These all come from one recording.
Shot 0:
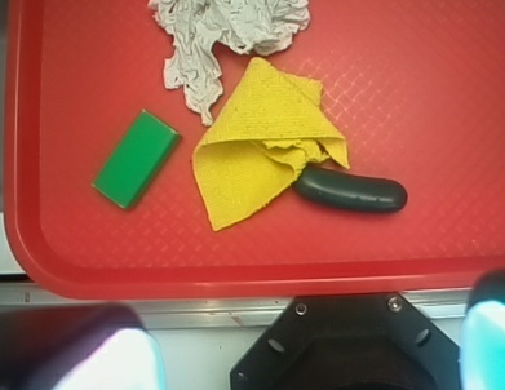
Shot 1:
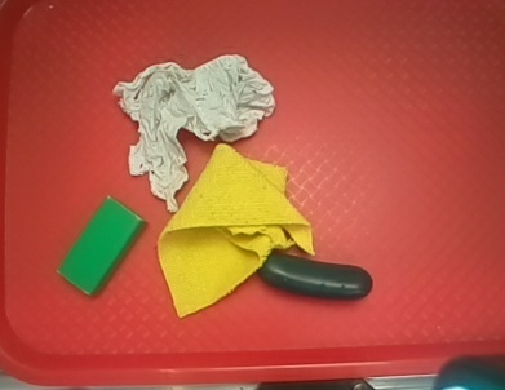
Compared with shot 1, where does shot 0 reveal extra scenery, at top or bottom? bottom
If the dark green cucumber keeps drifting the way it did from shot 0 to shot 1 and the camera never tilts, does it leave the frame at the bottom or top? bottom
